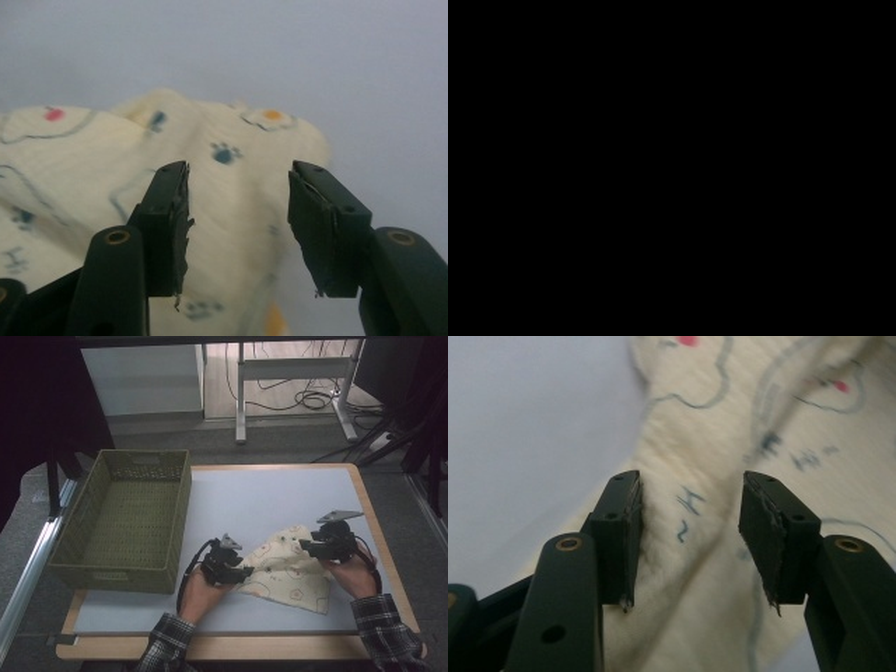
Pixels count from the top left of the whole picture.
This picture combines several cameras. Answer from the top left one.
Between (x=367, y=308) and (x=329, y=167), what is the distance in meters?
0.12

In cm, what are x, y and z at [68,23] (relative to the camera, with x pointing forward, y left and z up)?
(23.8, 12.5, 11.6)

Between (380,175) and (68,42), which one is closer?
(380,175)

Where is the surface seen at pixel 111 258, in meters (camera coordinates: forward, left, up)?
(0.061, 0.023, -0.018)

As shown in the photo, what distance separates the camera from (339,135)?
19.0 cm

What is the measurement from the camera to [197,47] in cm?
22.5

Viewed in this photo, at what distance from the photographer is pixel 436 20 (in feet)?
0.79

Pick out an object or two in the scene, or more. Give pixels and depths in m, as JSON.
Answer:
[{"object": "cloth", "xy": [92, 153], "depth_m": 0.144}]

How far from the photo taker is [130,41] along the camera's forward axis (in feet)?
0.75

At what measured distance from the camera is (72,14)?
0.24 metres

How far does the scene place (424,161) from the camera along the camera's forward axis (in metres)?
0.18

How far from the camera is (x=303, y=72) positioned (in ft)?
0.70

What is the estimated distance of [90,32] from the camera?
0.763 ft

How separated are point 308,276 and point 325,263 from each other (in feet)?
0.26

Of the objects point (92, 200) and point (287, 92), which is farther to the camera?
point (287, 92)

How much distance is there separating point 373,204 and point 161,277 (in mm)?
137

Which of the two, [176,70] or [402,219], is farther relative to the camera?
[176,70]

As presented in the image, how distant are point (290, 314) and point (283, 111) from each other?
119 mm
